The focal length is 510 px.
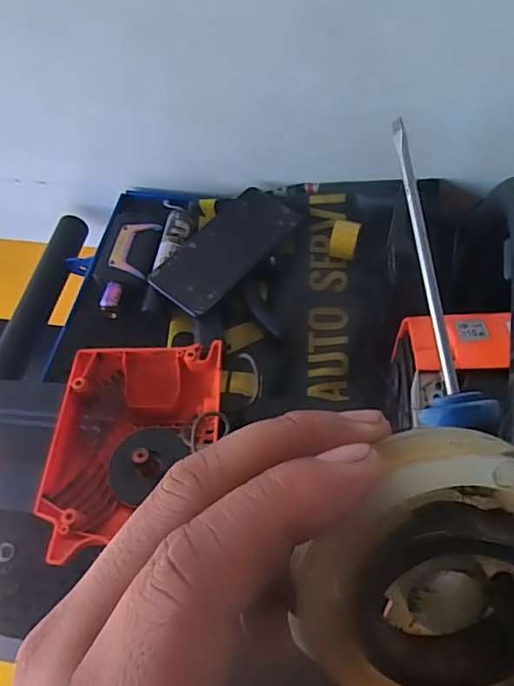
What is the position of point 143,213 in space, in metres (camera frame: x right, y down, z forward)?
(-0.127, -0.146, 0.575)

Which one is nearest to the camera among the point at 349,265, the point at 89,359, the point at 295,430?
the point at 295,430

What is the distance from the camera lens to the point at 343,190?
549 millimetres

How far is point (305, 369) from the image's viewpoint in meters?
0.492

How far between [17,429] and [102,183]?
30.7 cm

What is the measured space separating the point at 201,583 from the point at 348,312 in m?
0.441

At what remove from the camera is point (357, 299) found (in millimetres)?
518

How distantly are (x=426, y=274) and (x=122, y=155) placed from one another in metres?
0.513

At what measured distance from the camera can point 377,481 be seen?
109 millimetres

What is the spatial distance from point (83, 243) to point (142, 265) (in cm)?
16.3

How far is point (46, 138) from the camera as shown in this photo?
587mm

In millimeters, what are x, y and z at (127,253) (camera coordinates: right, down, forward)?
(-137, -94, 540)

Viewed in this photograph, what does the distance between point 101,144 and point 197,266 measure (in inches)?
8.25

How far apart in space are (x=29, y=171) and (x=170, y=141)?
0.621 ft

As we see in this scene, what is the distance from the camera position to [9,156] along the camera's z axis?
61.7 centimetres

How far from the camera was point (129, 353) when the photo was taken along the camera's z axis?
1.426 feet

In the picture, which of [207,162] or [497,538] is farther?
[207,162]

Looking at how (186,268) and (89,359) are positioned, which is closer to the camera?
(89,359)

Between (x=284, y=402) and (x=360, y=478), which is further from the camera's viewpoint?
(x=284, y=402)

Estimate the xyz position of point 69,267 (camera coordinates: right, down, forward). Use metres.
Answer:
(-0.228, -0.093, 0.624)

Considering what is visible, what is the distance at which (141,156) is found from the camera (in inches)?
23.44

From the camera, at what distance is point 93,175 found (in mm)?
619

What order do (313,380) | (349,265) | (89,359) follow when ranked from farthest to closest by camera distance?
(349,265)
(313,380)
(89,359)
